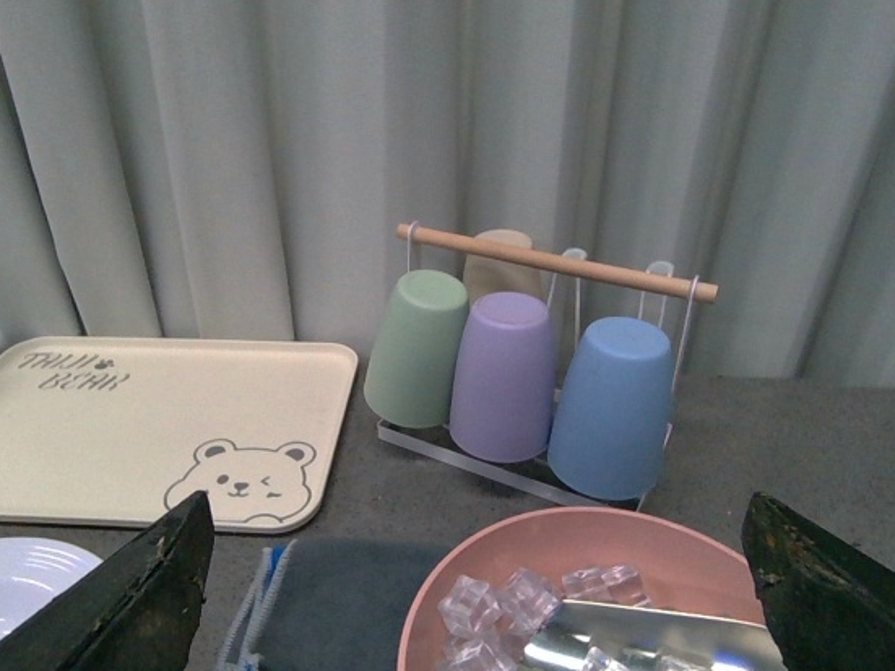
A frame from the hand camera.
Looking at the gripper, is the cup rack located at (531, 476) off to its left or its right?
right
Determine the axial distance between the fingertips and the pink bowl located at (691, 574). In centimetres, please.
approx. 17 cm
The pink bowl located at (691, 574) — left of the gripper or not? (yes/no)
no
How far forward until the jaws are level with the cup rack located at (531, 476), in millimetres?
approx. 328 mm
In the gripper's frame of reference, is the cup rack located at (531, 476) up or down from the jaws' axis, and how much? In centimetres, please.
down 27 cm
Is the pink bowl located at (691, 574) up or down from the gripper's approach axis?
down
